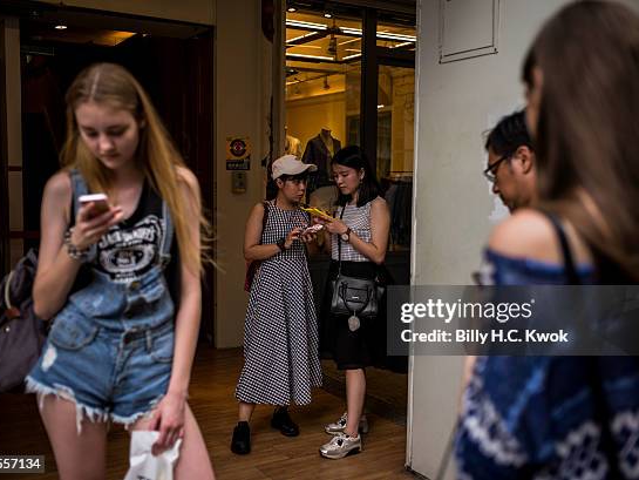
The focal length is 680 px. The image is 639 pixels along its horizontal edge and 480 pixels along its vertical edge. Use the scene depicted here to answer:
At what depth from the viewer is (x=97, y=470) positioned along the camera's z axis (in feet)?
5.53

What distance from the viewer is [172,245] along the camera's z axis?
5.63ft

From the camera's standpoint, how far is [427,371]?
3.19 meters

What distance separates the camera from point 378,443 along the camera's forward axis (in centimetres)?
381

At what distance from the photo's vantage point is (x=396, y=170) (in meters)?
6.28

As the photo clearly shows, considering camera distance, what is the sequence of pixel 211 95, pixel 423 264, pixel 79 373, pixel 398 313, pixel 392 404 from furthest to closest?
pixel 211 95, pixel 392 404, pixel 398 313, pixel 423 264, pixel 79 373

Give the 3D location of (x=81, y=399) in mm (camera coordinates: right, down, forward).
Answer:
(-561, 376, 1615)

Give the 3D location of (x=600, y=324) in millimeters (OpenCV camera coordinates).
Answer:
(397, 119, 963)

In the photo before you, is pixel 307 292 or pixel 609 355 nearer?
pixel 609 355

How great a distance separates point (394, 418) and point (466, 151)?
1994 mm

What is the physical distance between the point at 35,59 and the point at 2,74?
1210mm

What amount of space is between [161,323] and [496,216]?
161cm

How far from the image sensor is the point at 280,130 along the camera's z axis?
5.85 meters

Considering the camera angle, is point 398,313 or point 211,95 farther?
point 211,95

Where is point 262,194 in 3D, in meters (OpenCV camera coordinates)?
(-0.50, -0.40, 5.94)

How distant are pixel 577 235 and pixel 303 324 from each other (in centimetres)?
300

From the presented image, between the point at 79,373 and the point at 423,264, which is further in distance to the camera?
the point at 423,264

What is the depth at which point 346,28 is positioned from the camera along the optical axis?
615 cm

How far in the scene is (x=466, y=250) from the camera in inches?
116

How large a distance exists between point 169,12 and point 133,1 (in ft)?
1.00

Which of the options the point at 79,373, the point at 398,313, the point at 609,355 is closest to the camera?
the point at 609,355

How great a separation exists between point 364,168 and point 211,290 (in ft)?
8.73

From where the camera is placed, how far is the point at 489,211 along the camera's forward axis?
112 inches
